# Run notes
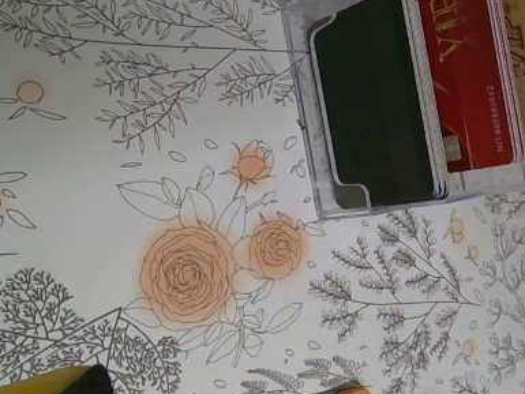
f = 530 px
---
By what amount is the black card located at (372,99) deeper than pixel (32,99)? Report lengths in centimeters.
About 3.3 centimetres.
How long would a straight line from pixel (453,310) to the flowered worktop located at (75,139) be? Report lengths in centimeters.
I get 21.4 centimetres.
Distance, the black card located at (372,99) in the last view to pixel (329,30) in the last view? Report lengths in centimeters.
Straight line: 4.0 centimetres.
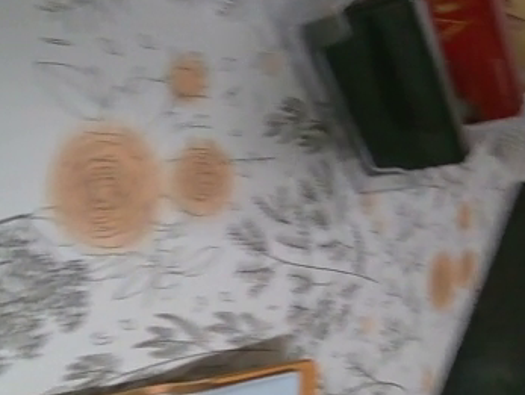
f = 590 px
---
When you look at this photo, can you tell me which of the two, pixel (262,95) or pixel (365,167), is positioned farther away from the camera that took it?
The farther one is pixel (365,167).
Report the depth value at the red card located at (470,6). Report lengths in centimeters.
24.9 centimetres or so.
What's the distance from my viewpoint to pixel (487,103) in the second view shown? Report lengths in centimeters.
The depth is 27.6 centimetres.
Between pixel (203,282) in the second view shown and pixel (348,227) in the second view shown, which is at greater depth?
That's pixel (348,227) in the second view shown.
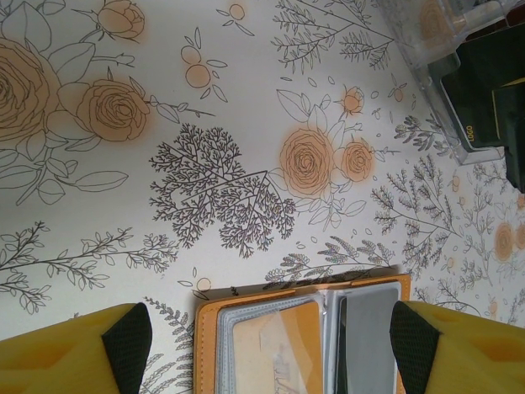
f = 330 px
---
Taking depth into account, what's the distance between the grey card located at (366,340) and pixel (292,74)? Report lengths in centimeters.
approx 17.2 centimetres
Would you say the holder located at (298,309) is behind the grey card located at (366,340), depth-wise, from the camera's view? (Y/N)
N
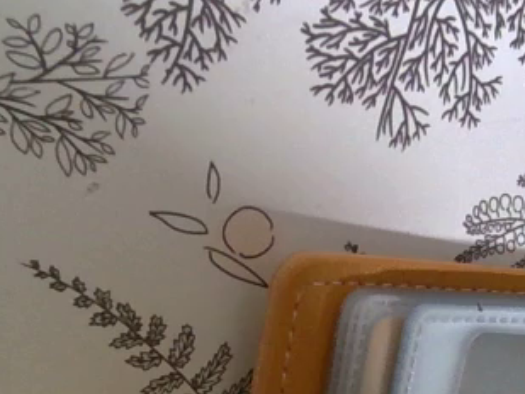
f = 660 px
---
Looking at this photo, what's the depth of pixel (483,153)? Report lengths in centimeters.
10.3 centimetres, roughly.
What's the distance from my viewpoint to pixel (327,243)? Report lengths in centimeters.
It's roughly 9.5 centimetres from the lens.
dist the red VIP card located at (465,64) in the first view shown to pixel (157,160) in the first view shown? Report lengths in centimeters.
It's about 13.0 centimetres.
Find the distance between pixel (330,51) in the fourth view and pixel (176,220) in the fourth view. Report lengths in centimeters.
About 3.1 centimetres.
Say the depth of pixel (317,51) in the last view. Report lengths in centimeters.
Around 9.2 centimetres.
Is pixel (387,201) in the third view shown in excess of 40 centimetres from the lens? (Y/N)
N
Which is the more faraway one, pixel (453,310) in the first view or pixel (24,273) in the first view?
It would be pixel (453,310) in the first view.
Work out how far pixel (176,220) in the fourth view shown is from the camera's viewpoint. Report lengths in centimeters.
Depth: 8.8 centimetres.
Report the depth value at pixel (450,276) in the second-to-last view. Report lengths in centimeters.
That's 27.6 centimetres.
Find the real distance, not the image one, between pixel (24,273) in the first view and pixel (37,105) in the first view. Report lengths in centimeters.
Somewhere around 5.9 centimetres.
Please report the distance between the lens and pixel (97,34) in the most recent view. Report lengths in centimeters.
8.2 centimetres from the camera.
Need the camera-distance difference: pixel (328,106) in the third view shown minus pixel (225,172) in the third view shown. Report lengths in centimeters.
By about 3.5 centimetres.
